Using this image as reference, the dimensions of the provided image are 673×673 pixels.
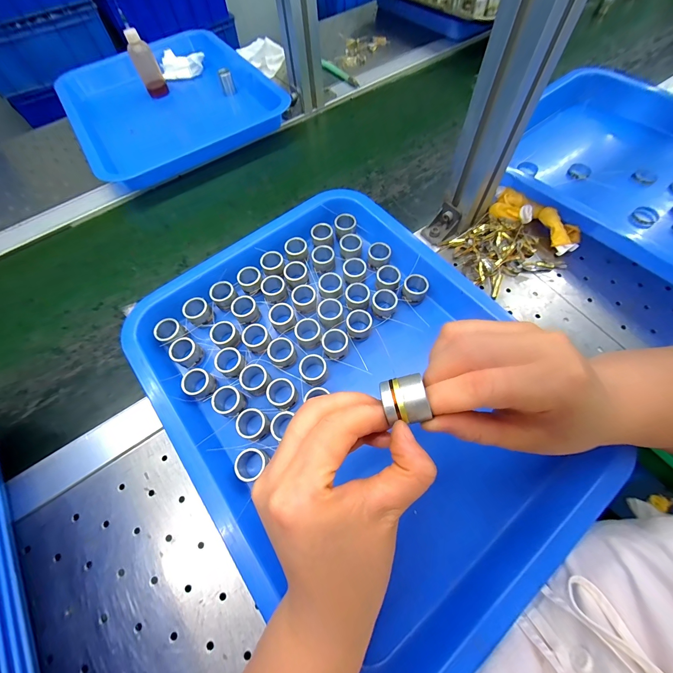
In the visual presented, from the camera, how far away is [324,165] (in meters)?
0.447

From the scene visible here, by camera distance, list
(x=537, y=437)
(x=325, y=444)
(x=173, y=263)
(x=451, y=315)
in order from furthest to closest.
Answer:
(x=173, y=263) → (x=451, y=315) → (x=537, y=437) → (x=325, y=444)

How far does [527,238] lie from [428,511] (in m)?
0.315

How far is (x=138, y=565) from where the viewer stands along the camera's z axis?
23.8 cm

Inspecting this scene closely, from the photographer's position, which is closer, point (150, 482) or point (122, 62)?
point (150, 482)

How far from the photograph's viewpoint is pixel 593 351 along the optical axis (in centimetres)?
30.3

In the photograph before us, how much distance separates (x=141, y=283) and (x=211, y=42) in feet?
1.744

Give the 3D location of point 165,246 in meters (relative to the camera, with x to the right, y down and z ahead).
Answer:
(-0.221, -0.117, 0.388)

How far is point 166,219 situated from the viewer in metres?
0.409

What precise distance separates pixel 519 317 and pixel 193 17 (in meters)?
1.702

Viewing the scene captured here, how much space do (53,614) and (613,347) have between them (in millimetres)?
533

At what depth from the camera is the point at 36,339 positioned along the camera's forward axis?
337 mm

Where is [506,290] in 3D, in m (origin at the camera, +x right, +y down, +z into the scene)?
(0.187, -0.050, 0.330)

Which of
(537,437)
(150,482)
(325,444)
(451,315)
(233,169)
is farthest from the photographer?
(233,169)

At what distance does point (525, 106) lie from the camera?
0.820ft

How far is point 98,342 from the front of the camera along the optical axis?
1.093 ft

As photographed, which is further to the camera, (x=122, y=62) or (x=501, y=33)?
(x=122, y=62)

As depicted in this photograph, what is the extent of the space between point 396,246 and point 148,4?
1580 mm

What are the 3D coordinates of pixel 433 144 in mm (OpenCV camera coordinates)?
(147, -290, 455)

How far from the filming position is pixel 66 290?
0.362 m

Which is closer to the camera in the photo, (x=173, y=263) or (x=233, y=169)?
(x=173, y=263)

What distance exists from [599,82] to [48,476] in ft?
2.770

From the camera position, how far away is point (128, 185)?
0.418 m
